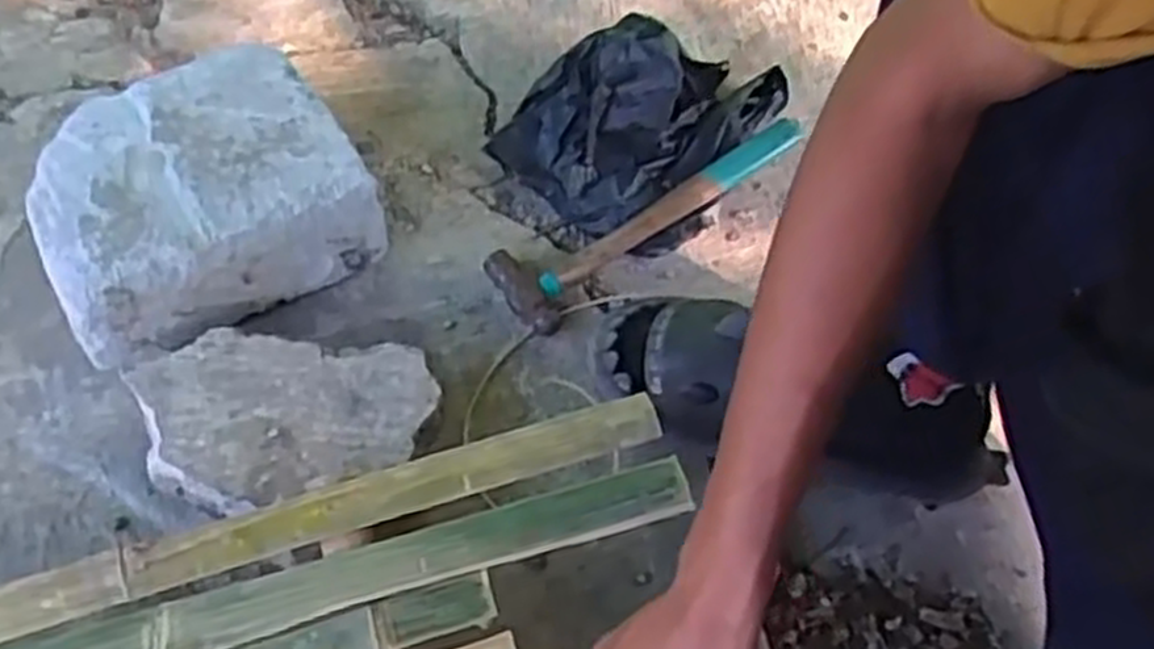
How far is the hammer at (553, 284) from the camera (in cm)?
85.8
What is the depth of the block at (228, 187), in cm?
79.4
